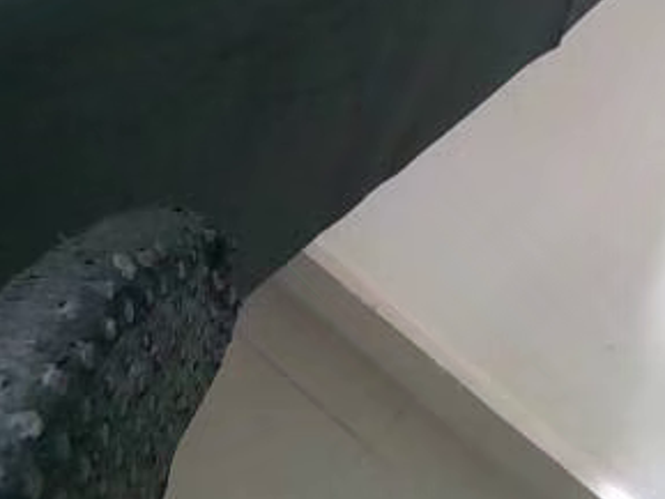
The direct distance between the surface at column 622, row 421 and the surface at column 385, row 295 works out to 25.4 centimetres.
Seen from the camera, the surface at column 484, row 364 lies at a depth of 88.9 centimetres.
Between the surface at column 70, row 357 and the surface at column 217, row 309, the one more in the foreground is the surface at column 70, row 357.
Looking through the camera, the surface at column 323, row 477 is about 87.2 centimetres away.
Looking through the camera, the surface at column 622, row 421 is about 81.9 centimetres away.
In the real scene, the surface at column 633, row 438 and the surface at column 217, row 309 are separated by 78.9 centimetres, point to point.
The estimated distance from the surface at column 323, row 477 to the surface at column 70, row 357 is 82.4 centimetres.
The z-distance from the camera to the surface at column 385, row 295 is 92.5 centimetres.
